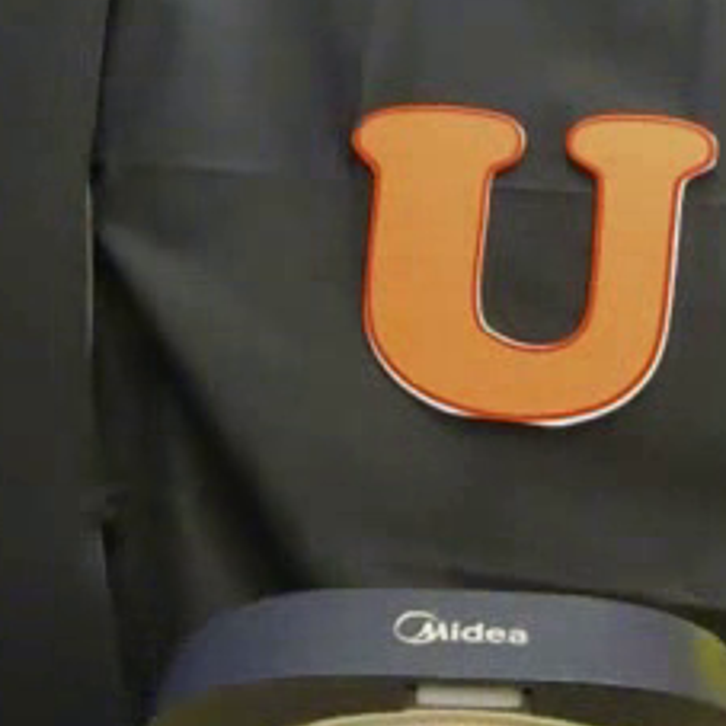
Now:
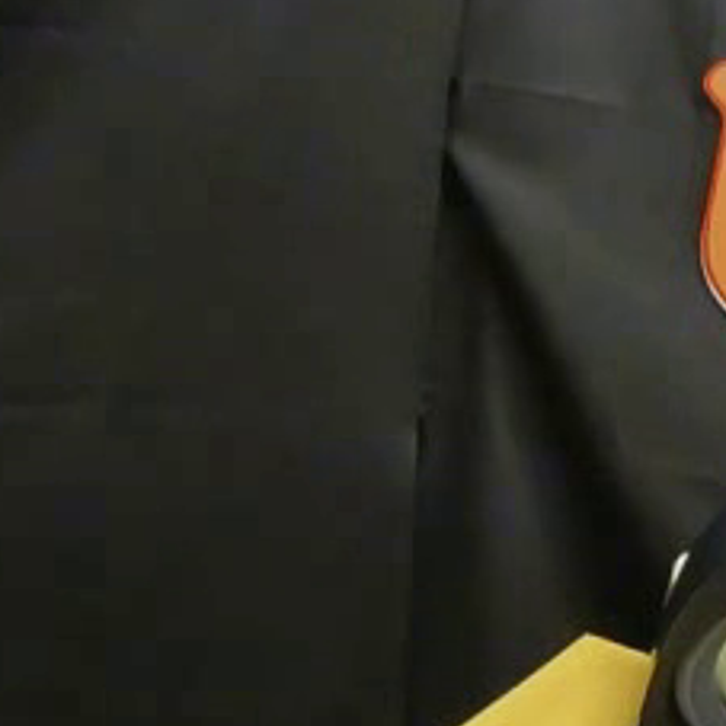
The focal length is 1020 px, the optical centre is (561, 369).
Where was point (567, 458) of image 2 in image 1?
[261, 548]
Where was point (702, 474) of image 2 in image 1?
[401, 560]
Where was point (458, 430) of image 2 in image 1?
[150, 526]
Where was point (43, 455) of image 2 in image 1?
out of view
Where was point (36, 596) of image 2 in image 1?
out of view
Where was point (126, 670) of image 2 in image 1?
out of view
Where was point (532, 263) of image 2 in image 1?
[195, 346]
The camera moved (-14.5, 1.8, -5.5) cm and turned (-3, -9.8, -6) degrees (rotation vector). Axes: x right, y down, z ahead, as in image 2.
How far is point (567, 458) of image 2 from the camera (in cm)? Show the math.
Match in image 1: (261, 548)
Lens distortion: too large to triangulate
Estimated depth ≈ 102.2 cm
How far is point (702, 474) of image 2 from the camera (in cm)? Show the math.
Match in image 1: (401, 560)
Lens distortion: too large to triangulate
Estimated depth ≈ 96.2 cm
